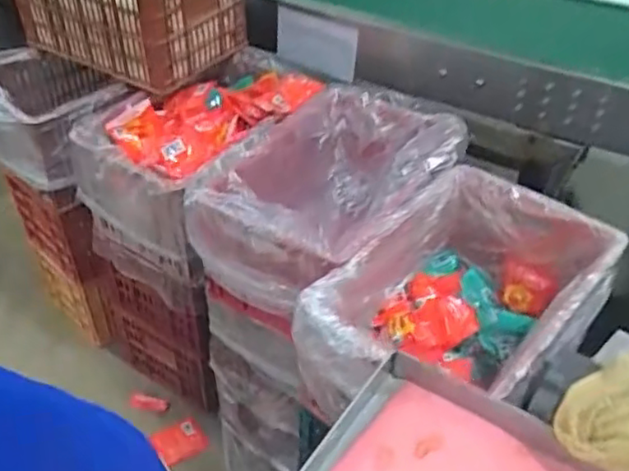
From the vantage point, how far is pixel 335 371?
93.0 cm

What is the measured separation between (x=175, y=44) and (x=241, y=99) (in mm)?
169

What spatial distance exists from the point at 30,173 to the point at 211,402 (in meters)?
0.728

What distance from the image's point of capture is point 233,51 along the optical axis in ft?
4.804

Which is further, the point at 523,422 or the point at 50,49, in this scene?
the point at 50,49

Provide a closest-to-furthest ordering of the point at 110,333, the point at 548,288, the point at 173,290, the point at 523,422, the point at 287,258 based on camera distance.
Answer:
the point at 523,422, the point at 287,258, the point at 548,288, the point at 173,290, the point at 110,333

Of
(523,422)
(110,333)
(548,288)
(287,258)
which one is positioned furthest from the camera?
(110,333)

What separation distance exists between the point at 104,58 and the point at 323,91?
51.9 centimetres

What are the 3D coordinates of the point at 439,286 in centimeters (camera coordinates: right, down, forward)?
(21.9, 9.1, 117.7)

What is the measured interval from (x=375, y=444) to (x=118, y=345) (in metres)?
1.186

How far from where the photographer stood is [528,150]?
131.4cm

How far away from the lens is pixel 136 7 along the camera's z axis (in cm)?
124.4

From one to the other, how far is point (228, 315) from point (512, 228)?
0.562 metres

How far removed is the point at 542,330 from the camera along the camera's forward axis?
36.91 inches

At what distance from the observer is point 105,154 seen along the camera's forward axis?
1217mm

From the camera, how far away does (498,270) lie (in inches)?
49.21

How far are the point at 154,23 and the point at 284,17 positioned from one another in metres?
0.294

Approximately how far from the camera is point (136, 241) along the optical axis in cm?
137.1

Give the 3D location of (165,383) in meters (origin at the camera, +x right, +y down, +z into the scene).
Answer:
(-0.403, 0.401, 1.725)

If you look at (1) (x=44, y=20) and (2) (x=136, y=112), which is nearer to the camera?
(2) (x=136, y=112)

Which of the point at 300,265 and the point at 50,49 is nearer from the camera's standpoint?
the point at 300,265

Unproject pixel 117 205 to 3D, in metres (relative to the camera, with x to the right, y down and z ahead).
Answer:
(-0.399, -0.061, 1.304)

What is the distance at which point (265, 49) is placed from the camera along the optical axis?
149.3 centimetres
